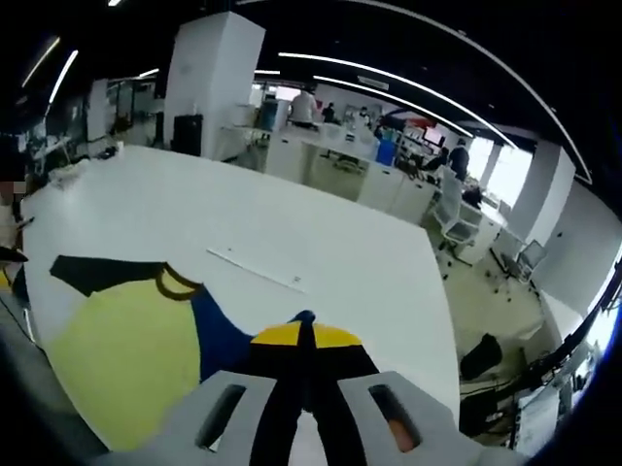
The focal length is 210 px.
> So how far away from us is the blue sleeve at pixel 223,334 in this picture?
34.0 centimetres.
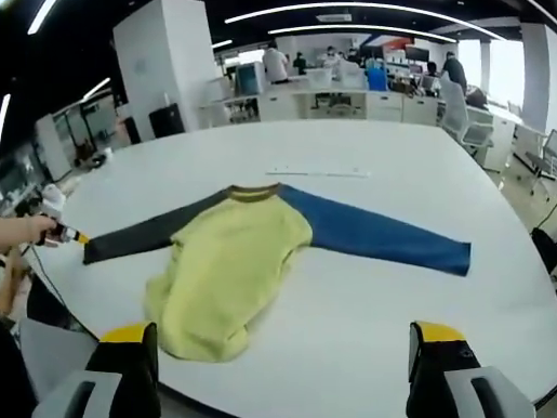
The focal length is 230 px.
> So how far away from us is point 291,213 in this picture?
47.5 centimetres.
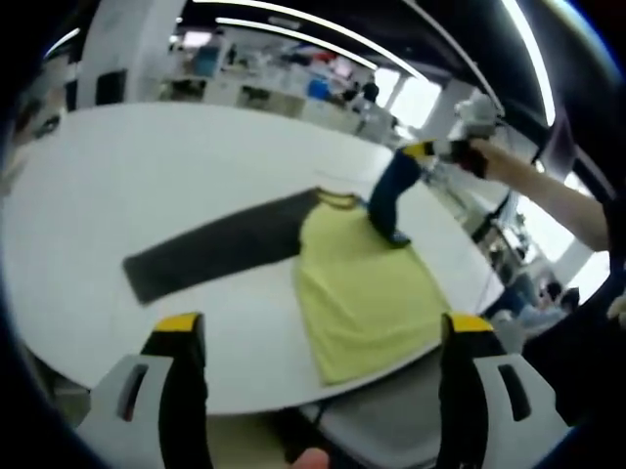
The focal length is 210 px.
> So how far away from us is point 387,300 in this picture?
37.1 centimetres.
